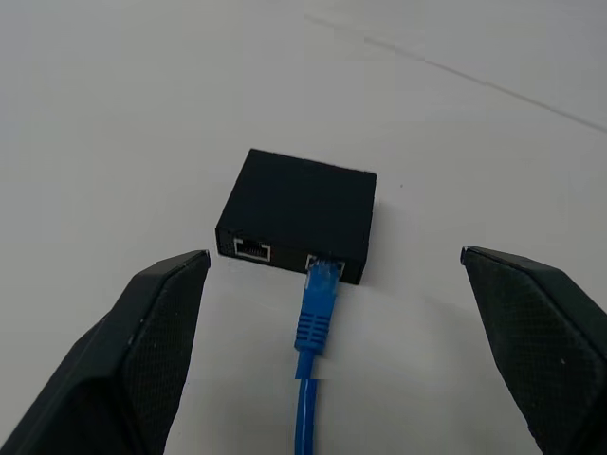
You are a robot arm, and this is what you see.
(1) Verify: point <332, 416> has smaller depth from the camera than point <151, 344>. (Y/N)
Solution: N
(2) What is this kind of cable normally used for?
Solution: Wired network connections
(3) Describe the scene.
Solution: A black box with two network-style ports sits on a pale surface. A blue cable is plugged into one port, and the other port is empty. Two dark gripper fingers are visible at the left and right edges.
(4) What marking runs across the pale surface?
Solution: A thin, faint line
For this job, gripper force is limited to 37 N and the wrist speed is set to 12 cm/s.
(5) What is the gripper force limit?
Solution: The gripper force limit is 37 N.
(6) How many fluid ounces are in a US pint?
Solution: There are 16 US fluid ounces in a US pint.
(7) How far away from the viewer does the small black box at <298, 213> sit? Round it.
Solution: 15 centimeters
